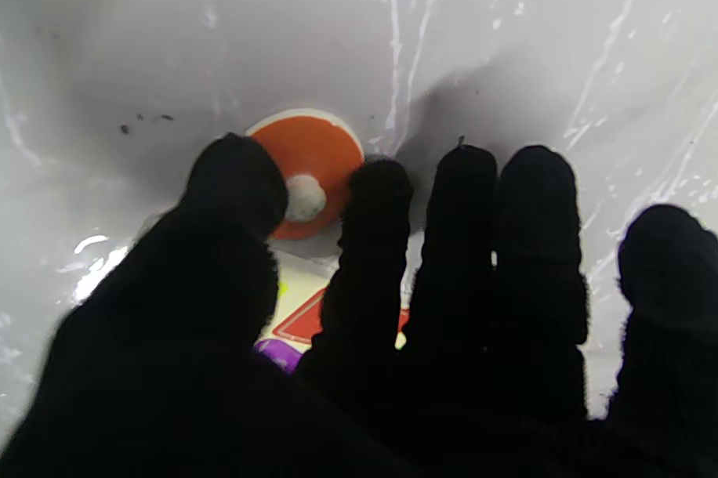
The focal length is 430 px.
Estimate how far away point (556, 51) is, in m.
0.11
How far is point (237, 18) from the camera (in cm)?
9.6
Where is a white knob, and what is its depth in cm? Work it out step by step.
Pixel: (307, 197)
Edge pixels: (305, 222), (306, 175)
Size in pixels = √((306 - 305)² + (222 - 175)²) = 47 px
Actual size ≈ 1.3 cm
Depth = focal length × actual size / size in pixels = 430 × 1.3 / 47 = 11.9 cm
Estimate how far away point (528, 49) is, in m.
0.11
